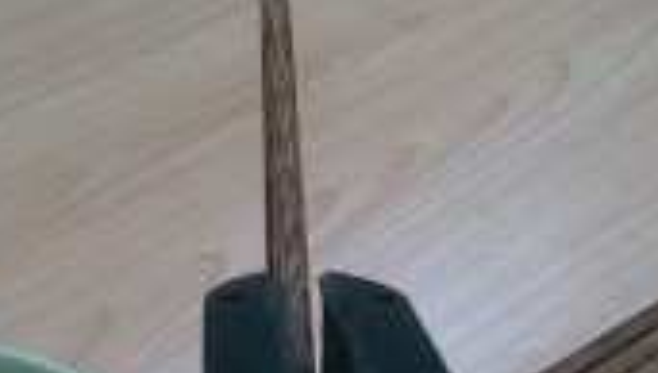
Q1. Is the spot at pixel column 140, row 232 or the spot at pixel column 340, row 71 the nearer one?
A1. spot at pixel column 140, row 232

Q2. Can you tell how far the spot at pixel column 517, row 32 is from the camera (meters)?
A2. 0.371

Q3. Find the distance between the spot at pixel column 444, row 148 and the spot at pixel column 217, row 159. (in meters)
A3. 0.084

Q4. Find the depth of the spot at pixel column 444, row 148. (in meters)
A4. 0.321

